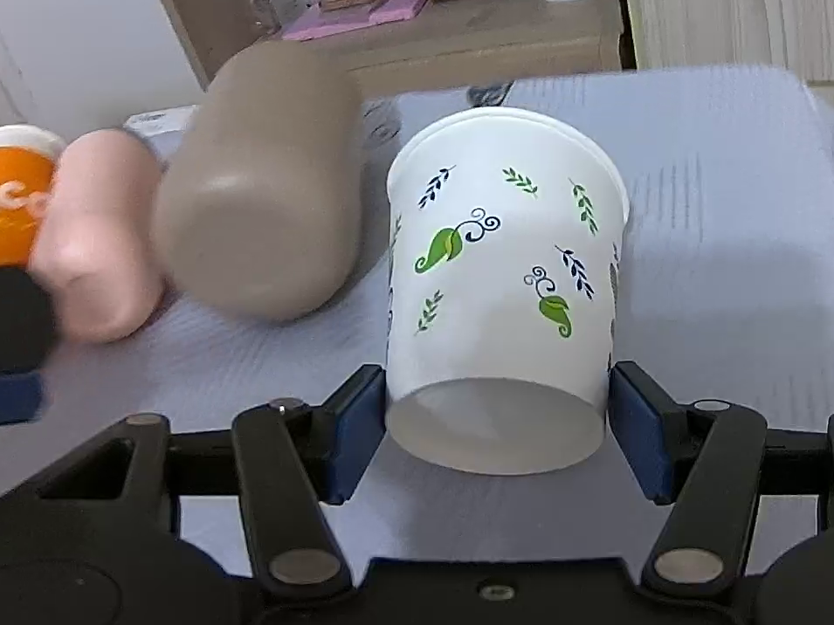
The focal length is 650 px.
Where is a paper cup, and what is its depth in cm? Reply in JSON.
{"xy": [510, 209], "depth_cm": 14.4}
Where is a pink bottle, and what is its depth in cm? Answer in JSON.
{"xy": [93, 252], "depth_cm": 22.0}
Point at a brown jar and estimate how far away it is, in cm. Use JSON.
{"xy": [258, 209], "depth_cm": 19.7}
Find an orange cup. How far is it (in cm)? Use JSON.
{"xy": [5, 169], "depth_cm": 27.0}
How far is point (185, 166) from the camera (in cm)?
20.6
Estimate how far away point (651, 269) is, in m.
0.217
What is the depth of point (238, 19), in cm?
75.5
